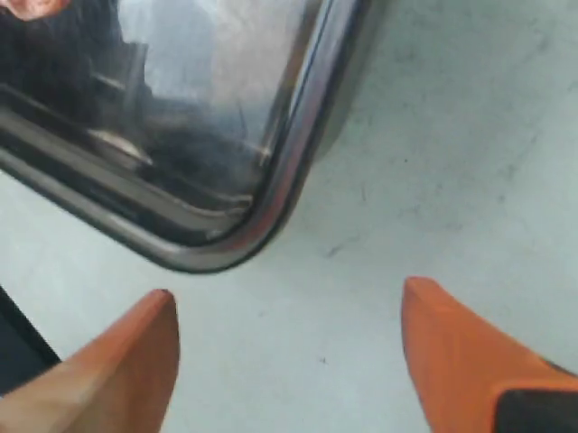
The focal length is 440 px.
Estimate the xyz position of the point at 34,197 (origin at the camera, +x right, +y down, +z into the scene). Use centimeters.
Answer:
(-17.4, 0.0, 31.0)

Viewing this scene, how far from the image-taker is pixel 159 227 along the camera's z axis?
0.155 m

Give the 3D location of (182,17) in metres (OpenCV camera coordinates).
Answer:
(-0.052, -0.090, 0.223)

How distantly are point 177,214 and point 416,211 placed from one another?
0.097 meters

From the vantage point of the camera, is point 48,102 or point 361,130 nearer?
point 361,130

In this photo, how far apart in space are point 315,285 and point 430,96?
0.331 feet

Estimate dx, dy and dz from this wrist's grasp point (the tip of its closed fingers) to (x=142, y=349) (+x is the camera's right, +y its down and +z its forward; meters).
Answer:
(-0.032, -0.001, -0.025)

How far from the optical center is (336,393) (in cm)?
22.1

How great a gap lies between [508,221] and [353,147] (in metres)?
0.068

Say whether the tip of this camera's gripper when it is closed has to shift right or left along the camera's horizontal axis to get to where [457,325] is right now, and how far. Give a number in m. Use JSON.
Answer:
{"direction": "right", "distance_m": 0.033}

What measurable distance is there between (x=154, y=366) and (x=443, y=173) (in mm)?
129

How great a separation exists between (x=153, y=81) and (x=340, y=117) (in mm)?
108

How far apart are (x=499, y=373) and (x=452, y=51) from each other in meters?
0.130

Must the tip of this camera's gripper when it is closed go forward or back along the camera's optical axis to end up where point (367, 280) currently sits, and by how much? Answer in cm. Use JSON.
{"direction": "forward", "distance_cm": 8.2}

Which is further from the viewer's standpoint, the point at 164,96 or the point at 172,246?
the point at 164,96

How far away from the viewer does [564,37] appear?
15.3 cm

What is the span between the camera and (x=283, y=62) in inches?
7.96

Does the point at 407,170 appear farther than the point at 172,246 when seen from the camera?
Yes

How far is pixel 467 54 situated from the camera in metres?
0.167

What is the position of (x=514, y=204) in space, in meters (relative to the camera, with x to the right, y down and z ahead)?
(0.085, 0.002, 0.168)

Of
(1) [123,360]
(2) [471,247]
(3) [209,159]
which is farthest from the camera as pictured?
(3) [209,159]

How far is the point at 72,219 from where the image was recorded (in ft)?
0.969

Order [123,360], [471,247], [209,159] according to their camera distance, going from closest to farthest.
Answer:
[123,360]
[471,247]
[209,159]

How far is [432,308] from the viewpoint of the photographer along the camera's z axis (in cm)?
9.8

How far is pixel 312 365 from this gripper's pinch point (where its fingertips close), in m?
0.117

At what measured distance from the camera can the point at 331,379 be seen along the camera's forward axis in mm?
221

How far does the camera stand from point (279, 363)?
0.769 feet
